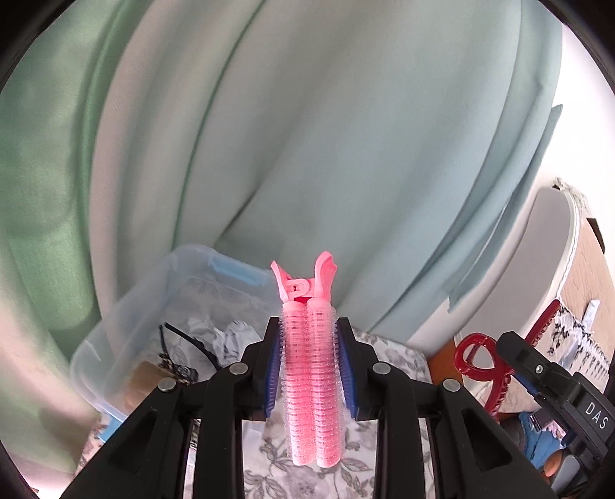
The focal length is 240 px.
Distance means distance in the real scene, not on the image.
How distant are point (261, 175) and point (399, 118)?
23.8cm

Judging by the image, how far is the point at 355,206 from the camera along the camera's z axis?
37.4 cm

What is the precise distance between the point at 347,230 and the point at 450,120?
0.267 m

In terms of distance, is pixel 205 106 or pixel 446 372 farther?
pixel 446 372

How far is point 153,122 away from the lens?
0.683 ft

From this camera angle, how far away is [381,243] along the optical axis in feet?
1.353

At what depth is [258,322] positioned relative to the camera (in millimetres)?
424

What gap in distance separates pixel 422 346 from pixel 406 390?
62.5 cm

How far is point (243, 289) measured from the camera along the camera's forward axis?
386 millimetres

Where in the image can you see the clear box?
(127, 345)

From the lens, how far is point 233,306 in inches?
17.10

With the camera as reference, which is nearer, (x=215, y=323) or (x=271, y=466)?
(x=271, y=466)

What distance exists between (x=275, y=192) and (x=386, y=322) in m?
0.384

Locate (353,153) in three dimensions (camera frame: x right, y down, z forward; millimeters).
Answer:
(72, -165, 319)

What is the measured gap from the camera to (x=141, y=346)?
10.76 inches

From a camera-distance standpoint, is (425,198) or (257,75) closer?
(257,75)

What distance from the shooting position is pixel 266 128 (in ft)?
1.038

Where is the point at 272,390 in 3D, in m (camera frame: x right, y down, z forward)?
(-0.012, 0.047, 0.079)
